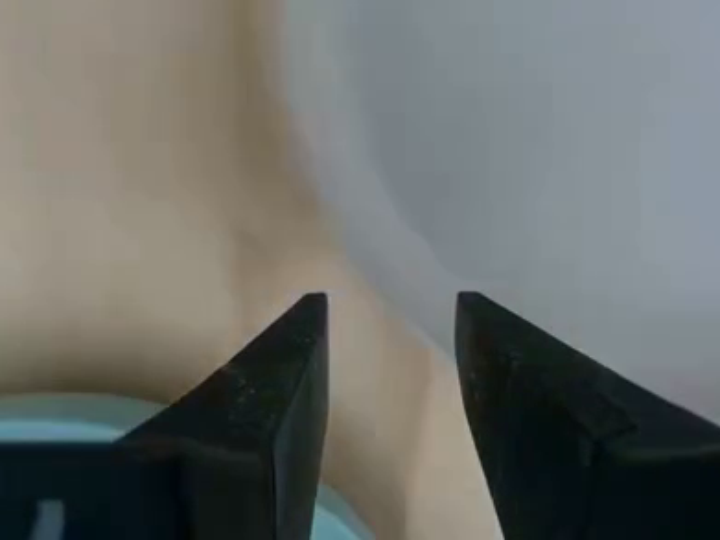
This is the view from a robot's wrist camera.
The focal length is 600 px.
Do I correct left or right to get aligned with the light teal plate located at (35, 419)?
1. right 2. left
2

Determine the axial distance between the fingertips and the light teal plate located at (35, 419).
0.3 inches

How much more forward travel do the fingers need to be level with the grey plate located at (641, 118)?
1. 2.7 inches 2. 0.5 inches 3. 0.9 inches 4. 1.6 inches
3

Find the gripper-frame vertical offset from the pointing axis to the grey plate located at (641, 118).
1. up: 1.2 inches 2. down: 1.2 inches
1

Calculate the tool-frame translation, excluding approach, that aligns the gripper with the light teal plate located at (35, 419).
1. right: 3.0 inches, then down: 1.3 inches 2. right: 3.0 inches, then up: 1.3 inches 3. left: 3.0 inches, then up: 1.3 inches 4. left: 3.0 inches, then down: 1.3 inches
4

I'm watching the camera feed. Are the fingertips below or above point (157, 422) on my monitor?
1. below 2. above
2

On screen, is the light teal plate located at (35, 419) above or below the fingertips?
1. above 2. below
2

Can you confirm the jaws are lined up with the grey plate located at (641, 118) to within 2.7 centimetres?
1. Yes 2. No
2

